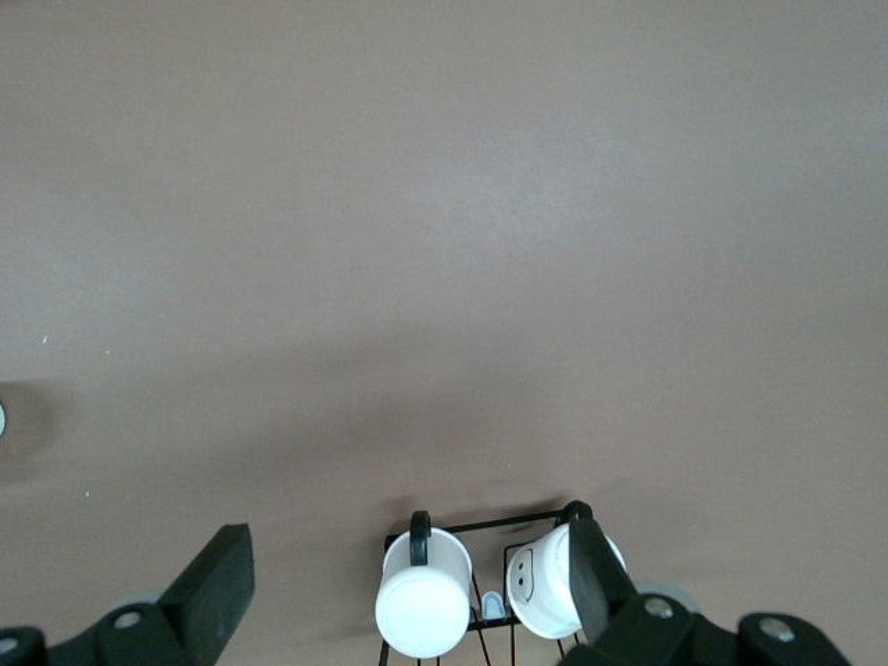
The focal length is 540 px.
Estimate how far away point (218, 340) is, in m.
0.602
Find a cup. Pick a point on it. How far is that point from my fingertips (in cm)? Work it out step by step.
Where the fingertips would meet: at (412, 530), depth ≈ 16.4 cm
Cup: at (423, 609), depth ≈ 48.4 cm
Forward = object depth − fingertip depth = 48.4 − 16.4 = 32.0 cm
Right of the fingertips ≈ -1.1 cm
Down from the fingertips ≈ 18.9 cm
Distance = √(forward² + right² + down²) = √(32.0² + (-1.1)² + 18.9²) = 37.2 cm
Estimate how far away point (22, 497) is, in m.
0.628
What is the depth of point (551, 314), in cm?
59.7
